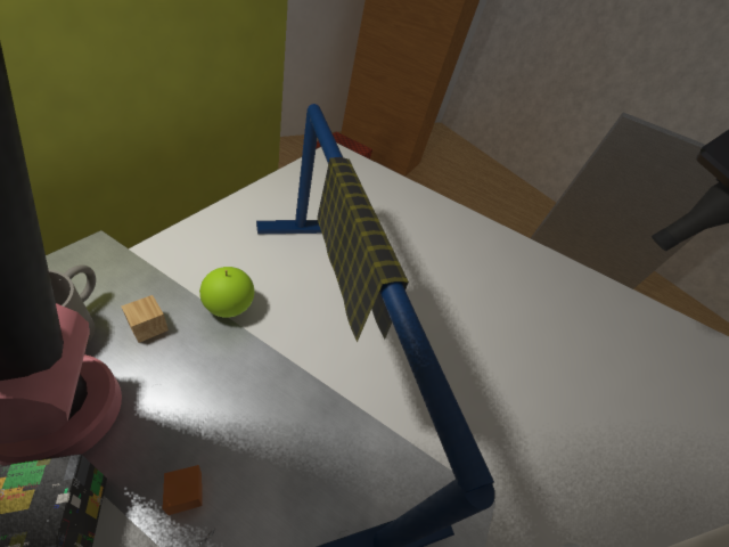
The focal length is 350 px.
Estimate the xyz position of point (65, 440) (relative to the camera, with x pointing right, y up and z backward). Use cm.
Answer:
(-28.9, -16.1, -33.9)

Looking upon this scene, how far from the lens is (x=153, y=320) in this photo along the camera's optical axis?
44.7cm

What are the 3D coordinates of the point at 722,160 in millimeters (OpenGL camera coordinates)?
(446, 141, -436)

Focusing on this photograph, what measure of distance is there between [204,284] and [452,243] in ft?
1.665

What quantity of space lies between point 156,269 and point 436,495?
0.504 m

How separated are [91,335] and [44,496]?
0.218m

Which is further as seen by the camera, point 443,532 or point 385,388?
point 385,388

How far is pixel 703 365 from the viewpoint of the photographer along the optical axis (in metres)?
0.674

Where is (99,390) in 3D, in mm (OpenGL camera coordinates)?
(-284, -125, -376)

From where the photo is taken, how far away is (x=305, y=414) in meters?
0.441

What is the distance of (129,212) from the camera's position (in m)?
0.741

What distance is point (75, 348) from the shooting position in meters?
0.330

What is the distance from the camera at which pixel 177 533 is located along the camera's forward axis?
337 mm

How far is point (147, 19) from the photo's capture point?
58.8cm

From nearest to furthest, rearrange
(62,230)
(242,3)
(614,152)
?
(62,230), (242,3), (614,152)

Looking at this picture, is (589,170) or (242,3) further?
(589,170)

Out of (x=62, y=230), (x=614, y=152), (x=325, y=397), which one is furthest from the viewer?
(x=614, y=152)

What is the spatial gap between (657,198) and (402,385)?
2072mm

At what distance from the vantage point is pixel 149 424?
1.296ft

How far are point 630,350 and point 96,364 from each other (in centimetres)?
84.2

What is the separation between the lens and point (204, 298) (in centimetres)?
47.2

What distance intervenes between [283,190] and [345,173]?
0.399m
